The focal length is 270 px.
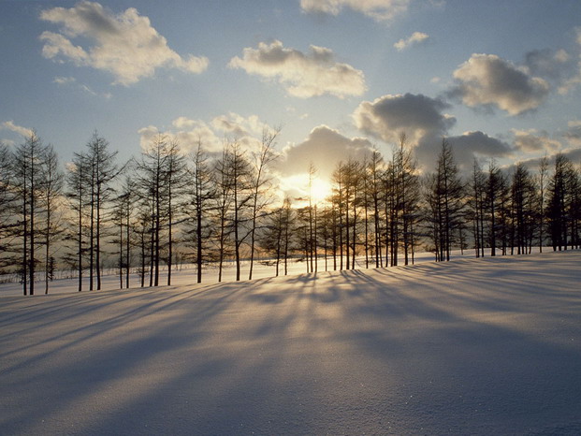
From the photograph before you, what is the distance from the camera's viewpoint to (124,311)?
8007 millimetres

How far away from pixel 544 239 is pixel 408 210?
1147 inches

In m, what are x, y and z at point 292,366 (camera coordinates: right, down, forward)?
(0.03, 1.95, 3.57)

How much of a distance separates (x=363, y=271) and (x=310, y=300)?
991 centimetres

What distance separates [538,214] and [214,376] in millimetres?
48082

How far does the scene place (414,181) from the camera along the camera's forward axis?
26894 mm

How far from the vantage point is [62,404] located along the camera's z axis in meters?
2.94

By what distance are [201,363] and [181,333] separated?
74.9 inches

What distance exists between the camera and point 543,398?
8.27 ft

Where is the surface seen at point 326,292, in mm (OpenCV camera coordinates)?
(1278, 2673, 9773)

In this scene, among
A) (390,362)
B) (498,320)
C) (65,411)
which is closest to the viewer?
(65,411)

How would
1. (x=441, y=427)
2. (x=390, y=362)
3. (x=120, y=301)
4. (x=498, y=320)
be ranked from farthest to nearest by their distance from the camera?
(x=120, y=301) → (x=498, y=320) → (x=390, y=362) → (x=441, y=427)

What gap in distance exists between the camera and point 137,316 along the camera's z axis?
7.24 metres

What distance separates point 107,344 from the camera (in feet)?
16.3

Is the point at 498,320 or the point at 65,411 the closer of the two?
the point at 65,411

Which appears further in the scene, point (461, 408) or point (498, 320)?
point (498, 320)

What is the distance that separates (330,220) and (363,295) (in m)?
22.0

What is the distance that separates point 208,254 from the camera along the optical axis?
71.4 ft

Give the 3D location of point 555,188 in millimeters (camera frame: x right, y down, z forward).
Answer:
(34033, -3764, 35079)

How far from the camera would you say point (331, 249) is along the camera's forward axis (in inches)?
1186

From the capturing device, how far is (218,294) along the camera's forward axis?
34.7ft

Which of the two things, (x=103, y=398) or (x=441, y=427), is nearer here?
(x=441, y=427)

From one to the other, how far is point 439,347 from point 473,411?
156cm
